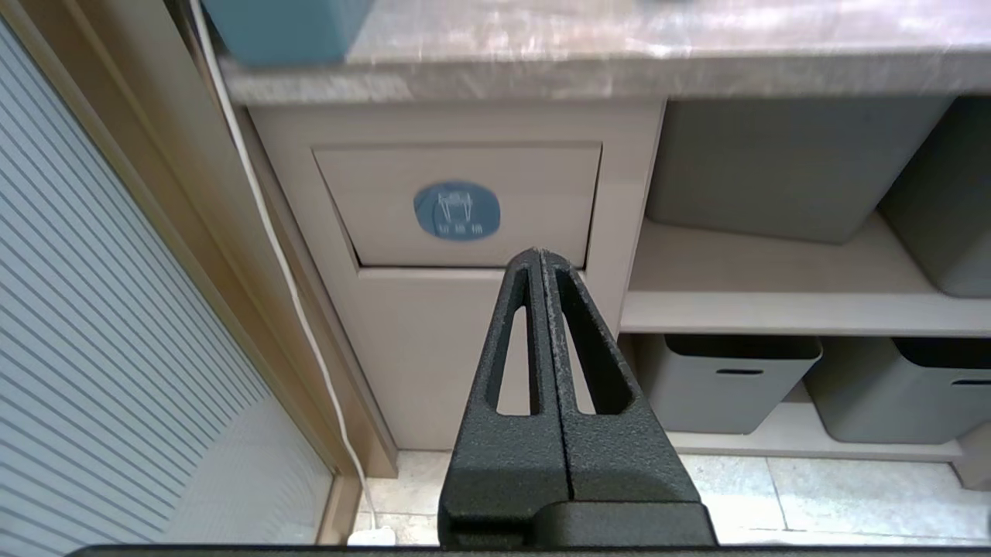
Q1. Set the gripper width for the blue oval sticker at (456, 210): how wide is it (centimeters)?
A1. 10.2 cm

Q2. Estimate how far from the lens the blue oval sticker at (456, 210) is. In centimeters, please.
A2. 59.7 cm

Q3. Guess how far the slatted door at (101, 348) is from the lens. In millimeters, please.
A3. 436 mm

